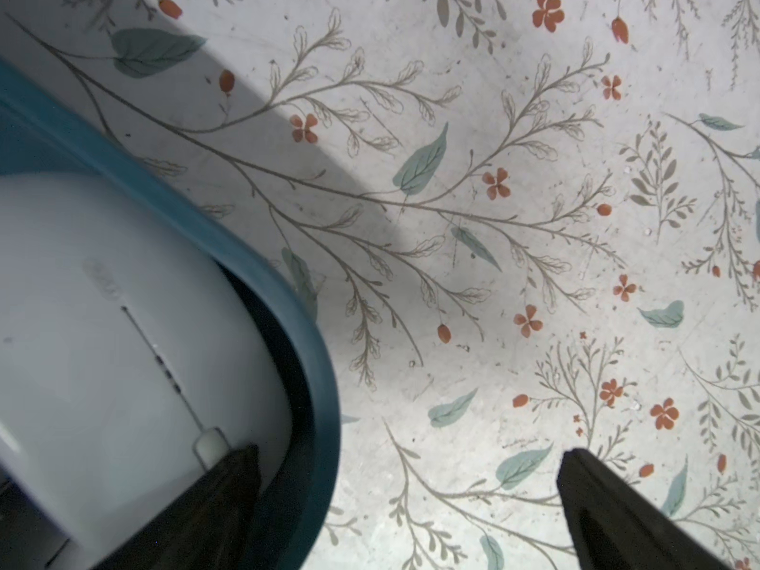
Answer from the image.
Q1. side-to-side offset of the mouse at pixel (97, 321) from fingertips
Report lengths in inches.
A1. 2.8in to the left, roughly.

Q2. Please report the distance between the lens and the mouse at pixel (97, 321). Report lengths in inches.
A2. That's 2.9in.

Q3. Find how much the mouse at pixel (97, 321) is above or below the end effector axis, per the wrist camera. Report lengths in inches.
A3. I'd say 1.9in up.

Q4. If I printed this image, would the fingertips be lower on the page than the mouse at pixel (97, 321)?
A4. Yes.

